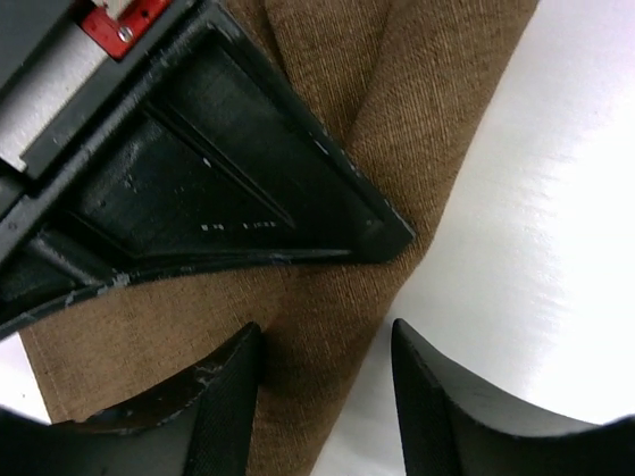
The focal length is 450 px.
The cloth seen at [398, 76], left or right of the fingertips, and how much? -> Something like 2.3 centimetres to the right.
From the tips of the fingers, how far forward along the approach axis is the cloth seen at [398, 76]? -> That'd be 4.9 centimetres.
